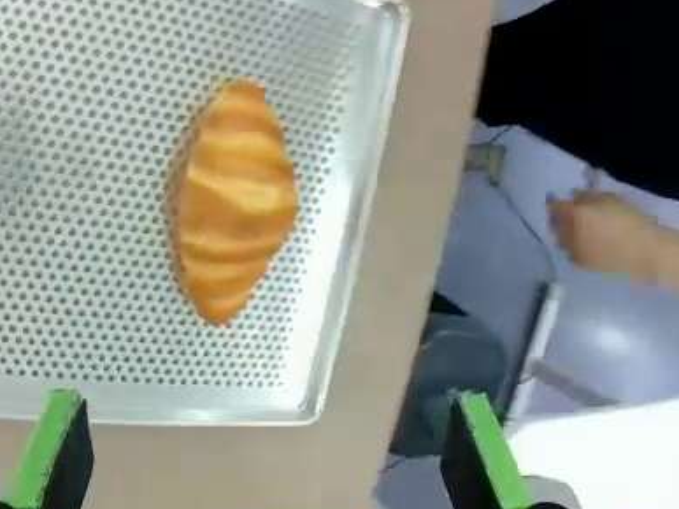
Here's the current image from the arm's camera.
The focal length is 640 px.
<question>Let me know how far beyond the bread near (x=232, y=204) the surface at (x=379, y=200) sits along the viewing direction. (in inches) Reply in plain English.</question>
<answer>In this image, the surface at (x=379, y=200) is behind the bread near (x=232, y=204) by roughly 4.2 in.</answer>
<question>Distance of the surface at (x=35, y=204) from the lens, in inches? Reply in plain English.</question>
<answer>The scene depth at the surface at (x=35, y=204) is 13.0 in.</answer>
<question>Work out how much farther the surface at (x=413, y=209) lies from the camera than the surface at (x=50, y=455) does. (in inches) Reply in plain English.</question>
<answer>The difference in camera distance, the surface at (x=413, y=209) minus the surface at (x=50, y=455), is 13.9 in.</answer>
